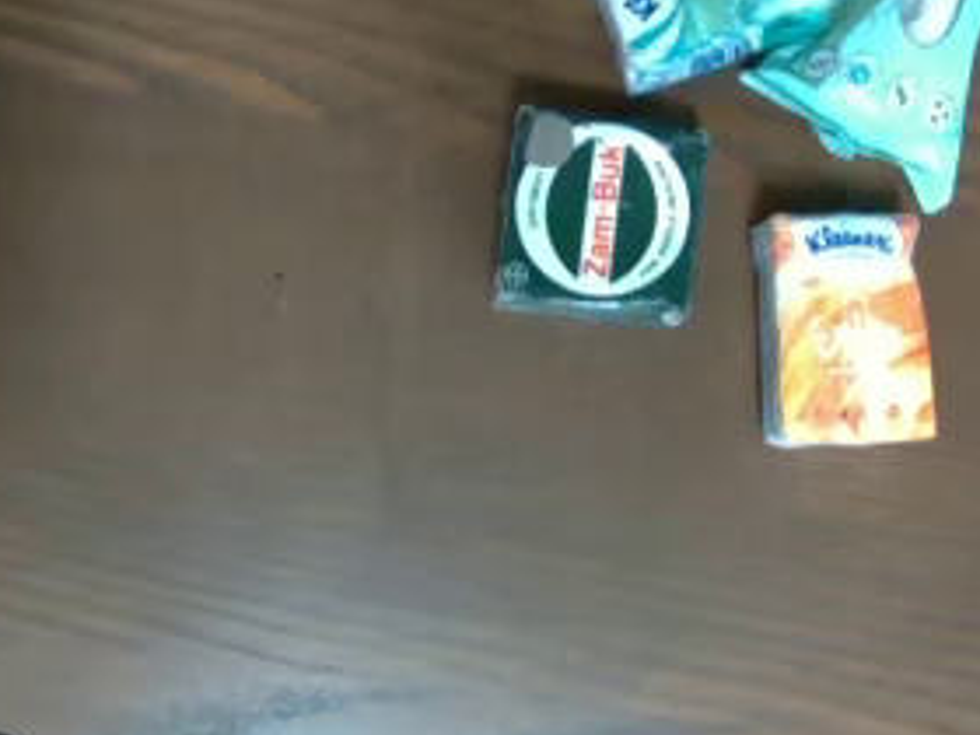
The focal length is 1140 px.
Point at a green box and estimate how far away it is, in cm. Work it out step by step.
Position in the image: (603, 176)
Endpoints: (589, 315), (612, 120)
Size in the image = √((612 − 589)² + (315 − 120)²) = 196 px
Real size ≈ 6.3 cm
Distance from the camera = focal length × real size ÷ size in the image = 1140 × 6.3 ÷ 196 = 36.6 cm
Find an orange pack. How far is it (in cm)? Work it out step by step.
Position in the image: (841, 306)
Endpoints: (837, 214), (851, 441)
Size in the image = √((851 − 837)² + (441 − 214)²) = 227 px
Real size ≈ 7.2 cm
Distance from the camera = focal length × real size ÷ size in the image = 1140 × 7.2 ÷ 227 = 36.2 cm
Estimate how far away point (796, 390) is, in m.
0.36
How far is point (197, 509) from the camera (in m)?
0.37
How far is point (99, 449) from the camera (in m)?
0.37
